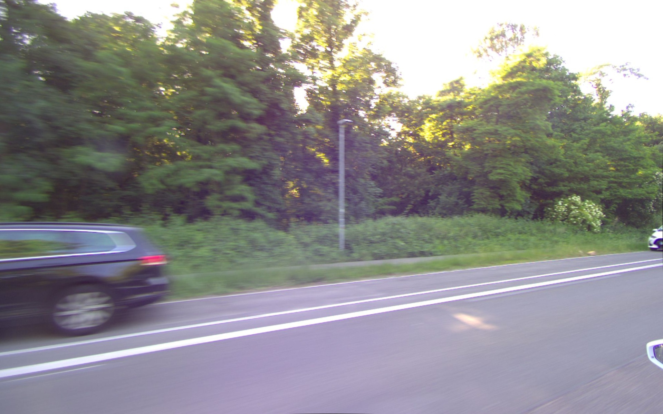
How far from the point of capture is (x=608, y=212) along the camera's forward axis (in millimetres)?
29402

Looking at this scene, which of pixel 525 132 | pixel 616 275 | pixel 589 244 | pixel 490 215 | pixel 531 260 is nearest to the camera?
pixel 616 275

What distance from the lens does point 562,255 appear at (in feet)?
45.9

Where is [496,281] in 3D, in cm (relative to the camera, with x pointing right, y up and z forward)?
(384, -165, 805)

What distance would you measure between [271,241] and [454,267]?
6531 millimetres

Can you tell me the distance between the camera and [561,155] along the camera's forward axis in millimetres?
25476

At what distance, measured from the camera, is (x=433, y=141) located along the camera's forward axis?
34352 mm

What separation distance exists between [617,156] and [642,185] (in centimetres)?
288

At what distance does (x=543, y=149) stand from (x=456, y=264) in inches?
629

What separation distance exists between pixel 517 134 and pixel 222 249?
17505mm

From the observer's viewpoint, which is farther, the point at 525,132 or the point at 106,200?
the point at 525,132

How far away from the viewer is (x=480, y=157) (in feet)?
73.3

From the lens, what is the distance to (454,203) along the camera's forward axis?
26173 mm

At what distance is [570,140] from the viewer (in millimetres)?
27936

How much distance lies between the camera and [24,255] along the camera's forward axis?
4273 millimetres

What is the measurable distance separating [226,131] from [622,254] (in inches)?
728

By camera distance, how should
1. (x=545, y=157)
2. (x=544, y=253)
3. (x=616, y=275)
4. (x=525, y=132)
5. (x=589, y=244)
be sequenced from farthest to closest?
(x=545, y=157), (x=525, y=132), (x=589, y=244), (x=544, y=253), (x=616, y=275)

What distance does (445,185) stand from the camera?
87.6ft

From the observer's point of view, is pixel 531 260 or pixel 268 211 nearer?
pixel 531 260

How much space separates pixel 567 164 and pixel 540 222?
6.54 metres

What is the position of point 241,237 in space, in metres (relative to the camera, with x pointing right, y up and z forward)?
(-3.43, -0.99, 12.56)

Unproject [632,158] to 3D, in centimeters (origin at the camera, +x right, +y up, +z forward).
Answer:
(2330, 384, 2660)

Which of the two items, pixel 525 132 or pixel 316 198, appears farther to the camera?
pixel 525 132
